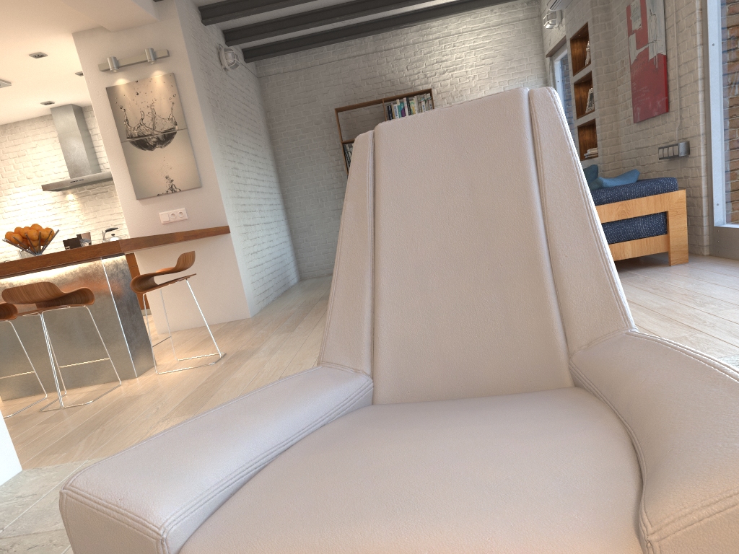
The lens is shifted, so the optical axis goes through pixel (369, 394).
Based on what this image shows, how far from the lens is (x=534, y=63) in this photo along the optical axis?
8.56 metres

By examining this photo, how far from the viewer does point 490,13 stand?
27.6 ft

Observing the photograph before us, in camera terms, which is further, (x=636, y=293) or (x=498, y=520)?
(x=636, y=293)

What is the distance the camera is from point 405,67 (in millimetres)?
8647

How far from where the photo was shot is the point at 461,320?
4.34 feet

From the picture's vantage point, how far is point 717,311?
10.5 ft

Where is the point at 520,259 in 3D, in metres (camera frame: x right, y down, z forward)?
(0.30, -0.27, 1.27)

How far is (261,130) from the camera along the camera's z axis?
27.7ft

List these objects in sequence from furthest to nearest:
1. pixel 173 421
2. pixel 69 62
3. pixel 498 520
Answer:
1. pixel 69 62
2. pixel 173 421
3. pixel 498 520

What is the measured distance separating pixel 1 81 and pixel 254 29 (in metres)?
2.76

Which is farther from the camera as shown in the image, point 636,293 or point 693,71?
point 693,71

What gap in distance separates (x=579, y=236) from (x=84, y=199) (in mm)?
9064

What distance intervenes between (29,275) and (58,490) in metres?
2.37

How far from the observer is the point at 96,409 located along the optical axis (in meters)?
3.70

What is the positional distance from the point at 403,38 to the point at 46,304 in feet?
21.8

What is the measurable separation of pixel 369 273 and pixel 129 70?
5583mm

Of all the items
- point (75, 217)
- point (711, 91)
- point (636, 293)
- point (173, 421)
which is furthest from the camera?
point (75, 217)

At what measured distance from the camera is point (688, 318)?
3181 mm

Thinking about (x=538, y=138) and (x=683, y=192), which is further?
(x=683, y=192)

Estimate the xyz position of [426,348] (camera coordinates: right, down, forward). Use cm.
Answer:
(12, -10, 135)

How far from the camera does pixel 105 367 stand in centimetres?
439

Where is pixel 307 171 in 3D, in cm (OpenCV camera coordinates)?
(-89, -323, 910)

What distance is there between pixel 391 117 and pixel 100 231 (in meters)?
4.36
